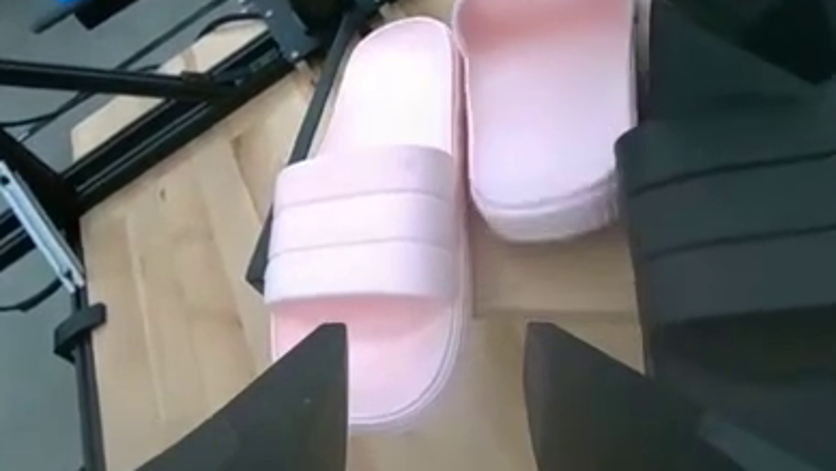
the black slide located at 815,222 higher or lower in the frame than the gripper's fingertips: higher
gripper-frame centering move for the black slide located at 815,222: right: 13 centimetres / down: 2 centimetres
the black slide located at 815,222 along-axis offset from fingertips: 11 centimetres
